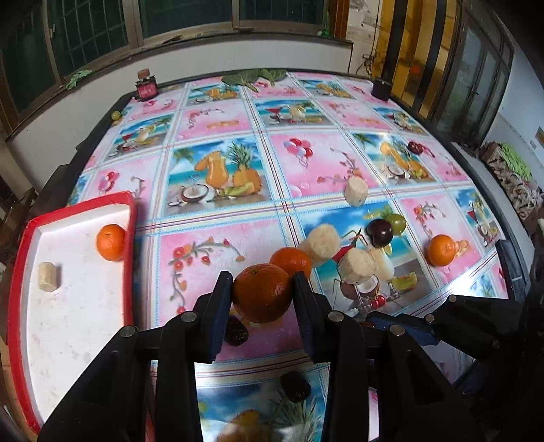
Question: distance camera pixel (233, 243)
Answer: It's about 198 mm away.

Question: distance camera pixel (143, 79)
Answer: It's about 395 mm away.

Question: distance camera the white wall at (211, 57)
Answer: It's about 939 mm away.

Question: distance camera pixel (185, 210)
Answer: It's about 222 mm away.

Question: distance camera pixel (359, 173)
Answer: It's about 260 mm away.

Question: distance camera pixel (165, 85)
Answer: It's about 497 mm away.

